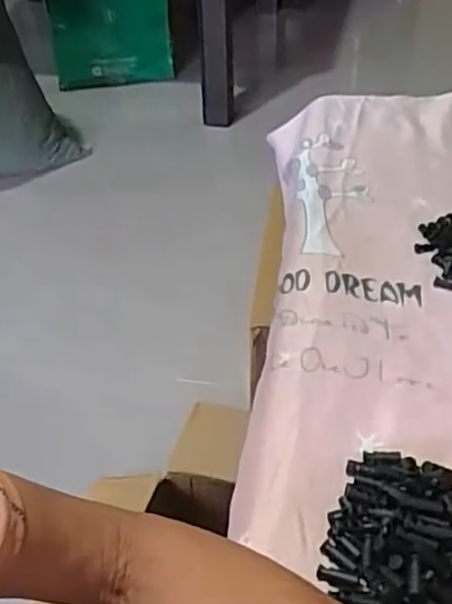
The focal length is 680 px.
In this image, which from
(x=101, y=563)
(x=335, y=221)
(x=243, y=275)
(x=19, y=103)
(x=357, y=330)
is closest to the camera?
(x=101, y=563)

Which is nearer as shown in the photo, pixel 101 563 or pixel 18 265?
pixel 101 563

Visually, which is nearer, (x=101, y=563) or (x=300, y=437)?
(x=101, y=563)

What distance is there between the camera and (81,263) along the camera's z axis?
2066 millimetres

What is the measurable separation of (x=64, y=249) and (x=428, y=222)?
156.6 cm

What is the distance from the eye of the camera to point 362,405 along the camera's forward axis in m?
0.485

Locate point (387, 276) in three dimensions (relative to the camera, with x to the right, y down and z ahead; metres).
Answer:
(0.136, -0.019, 0.586)

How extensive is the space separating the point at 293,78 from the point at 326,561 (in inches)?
72.86

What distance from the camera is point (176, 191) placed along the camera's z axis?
6.417ft

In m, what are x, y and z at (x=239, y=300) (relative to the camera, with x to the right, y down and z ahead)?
(0.035, 0.000, 1.814)

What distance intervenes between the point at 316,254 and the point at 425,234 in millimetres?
105

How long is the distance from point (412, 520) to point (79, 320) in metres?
1.773

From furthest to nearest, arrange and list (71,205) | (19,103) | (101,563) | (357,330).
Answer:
1. (71,205)
2. (19,103)
3. (357,330)
4. (101,563)

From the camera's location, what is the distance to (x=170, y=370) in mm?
1860

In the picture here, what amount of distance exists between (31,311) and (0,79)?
2.517ft

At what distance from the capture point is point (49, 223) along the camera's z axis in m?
2.061

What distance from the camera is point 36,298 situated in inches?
82.21

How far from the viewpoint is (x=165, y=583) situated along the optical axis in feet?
1.116

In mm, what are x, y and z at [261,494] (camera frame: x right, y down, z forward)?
(23, 126, 435)

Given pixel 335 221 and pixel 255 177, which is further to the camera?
pixel 255 177

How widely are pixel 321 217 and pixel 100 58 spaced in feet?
4.973

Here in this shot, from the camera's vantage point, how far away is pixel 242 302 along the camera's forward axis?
1815mm

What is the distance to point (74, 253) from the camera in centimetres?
204.4
